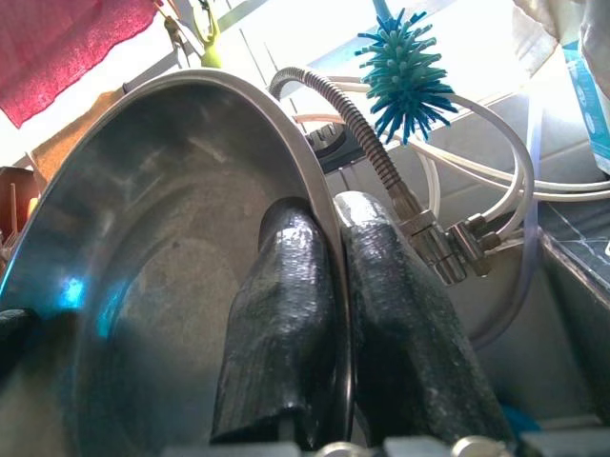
estimated depth of the point at (x=464, y=136) (inches)	17
the point at (x=577, y=424) z distance from camera (inches)	16
the point at (x=92, y=407) camera range (inches)	6
the point at (x=182, y=443) range from camera (inches)	5
distance camera to the point at (x=172, y=147) (inches)	7
distance from the point at (x=97, y=212) to the point at (x=182, y=443) (inches)	4
the point at (x=172, y=147) / the point at (x=92, y=407) distance (inches)	5
